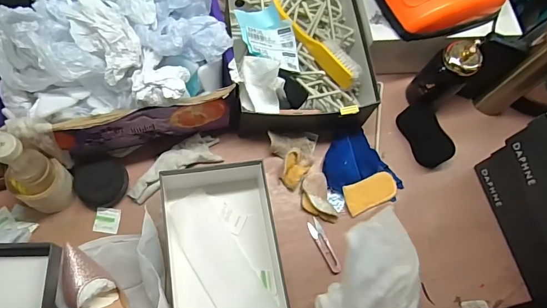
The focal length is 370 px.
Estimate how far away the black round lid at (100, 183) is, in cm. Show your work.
Endpoints: (72, 183), (128, 183)
Real size ≈ 10.1 cm
Size in pixels = 128 − 72 = 56 px
Depth = focal length × real size ÷ size in pixels = 370 × 10.1 ÷ 56 = 66.7 cm
